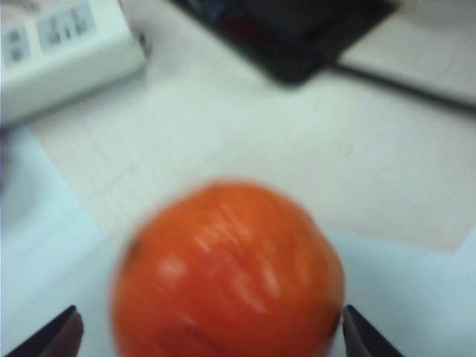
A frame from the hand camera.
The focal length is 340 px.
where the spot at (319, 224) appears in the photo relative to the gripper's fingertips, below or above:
above
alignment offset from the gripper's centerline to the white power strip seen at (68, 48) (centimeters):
left 9.4, up 4.2
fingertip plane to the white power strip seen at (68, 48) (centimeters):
14.2
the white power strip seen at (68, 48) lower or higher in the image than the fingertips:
higher
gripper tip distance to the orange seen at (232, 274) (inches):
0.5
